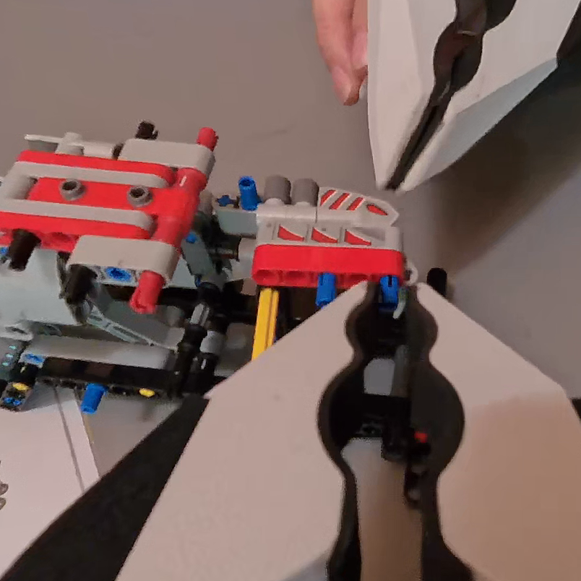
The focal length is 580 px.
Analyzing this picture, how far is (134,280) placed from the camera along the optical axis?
0.140 metres

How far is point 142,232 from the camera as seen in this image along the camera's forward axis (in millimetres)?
142

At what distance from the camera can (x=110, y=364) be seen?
0.195m

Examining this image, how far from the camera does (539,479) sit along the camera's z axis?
7.4 centimetres

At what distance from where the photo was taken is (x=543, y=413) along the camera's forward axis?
8.6cm

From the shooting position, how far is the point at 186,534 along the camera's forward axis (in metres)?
0.074

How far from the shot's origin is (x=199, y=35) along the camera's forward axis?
0.357 meters

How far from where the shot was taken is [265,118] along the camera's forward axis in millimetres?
304
